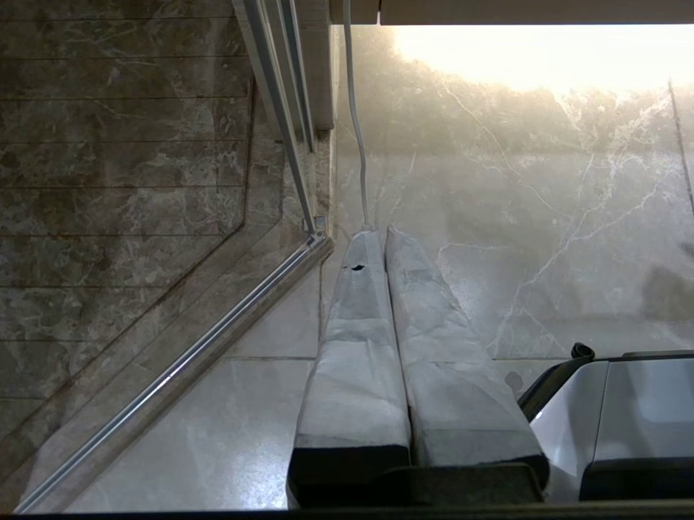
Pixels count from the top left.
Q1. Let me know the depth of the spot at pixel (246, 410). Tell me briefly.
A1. The spot at pixel (246, 410) lies at roughly 62.1 cm from the camera.

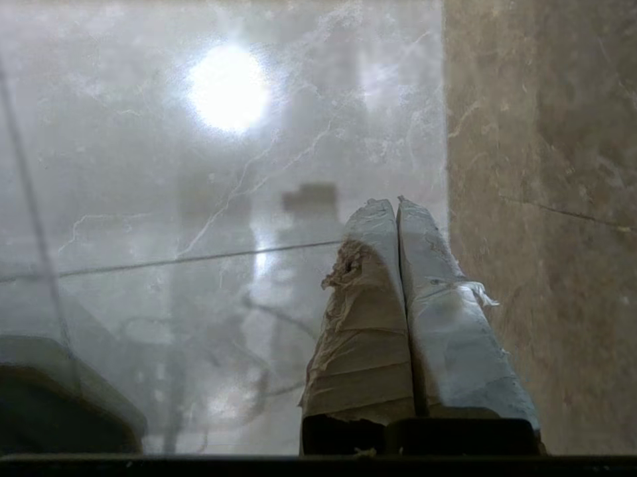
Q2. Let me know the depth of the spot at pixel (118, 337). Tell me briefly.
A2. The spot at pixel (118, 337) lies at roughly 59.9 cm from the camera.

